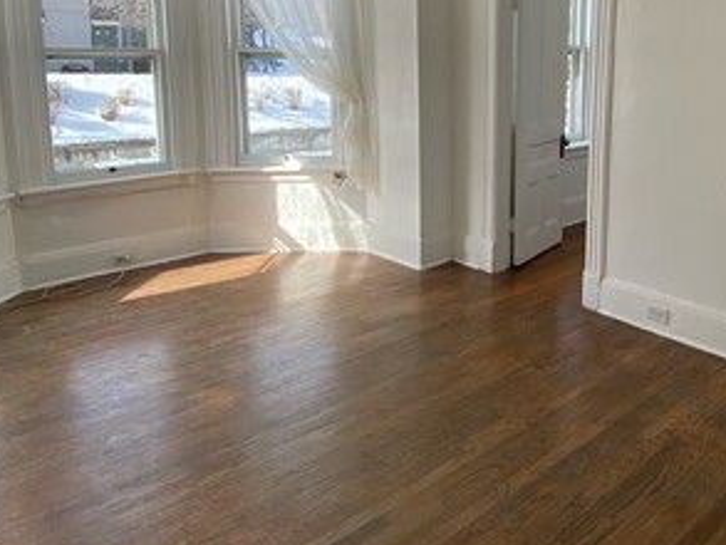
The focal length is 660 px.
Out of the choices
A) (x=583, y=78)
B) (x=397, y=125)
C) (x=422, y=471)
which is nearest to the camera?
(x=422, y=471)

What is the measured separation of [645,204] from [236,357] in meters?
2.20

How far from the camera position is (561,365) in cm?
320

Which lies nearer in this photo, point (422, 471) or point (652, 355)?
point (422, 471)

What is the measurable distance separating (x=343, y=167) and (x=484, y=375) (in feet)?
7.49

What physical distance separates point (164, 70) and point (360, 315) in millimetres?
2264

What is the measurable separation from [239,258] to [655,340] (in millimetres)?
2982

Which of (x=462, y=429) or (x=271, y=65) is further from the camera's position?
(x=271, y=65)

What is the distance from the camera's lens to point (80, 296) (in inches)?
179

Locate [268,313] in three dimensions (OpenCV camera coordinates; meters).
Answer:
(-0.48, 0.18, 4.07)

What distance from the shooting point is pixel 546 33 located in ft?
13.8

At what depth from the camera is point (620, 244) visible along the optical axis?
349 centimetres

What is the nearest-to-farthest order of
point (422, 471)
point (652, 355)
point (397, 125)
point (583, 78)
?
point (422, 471) → point (652, 355) → point (397, 125) → point (583, 78)

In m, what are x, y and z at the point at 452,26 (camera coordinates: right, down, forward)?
(0.59, -1.64, 4.16)

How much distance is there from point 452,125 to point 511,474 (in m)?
2.54

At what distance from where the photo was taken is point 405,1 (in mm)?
4107

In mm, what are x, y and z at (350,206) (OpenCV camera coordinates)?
(-51, -523, 5072)

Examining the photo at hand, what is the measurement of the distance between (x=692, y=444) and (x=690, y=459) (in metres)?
0.10

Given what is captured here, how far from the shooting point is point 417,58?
4130mm

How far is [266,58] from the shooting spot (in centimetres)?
490

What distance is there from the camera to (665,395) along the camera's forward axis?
2862 mm

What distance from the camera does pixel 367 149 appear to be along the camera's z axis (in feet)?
15.5
